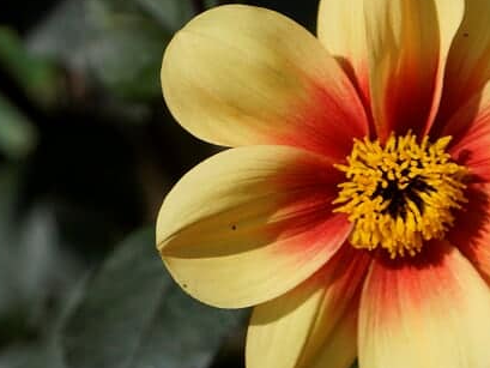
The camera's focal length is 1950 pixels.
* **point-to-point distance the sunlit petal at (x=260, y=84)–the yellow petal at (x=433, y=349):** 5.1 centimetres.
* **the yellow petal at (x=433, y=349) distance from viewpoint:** 31.7 centimetres.
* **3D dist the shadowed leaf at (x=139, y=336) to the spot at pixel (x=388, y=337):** 5.3 centimetres.
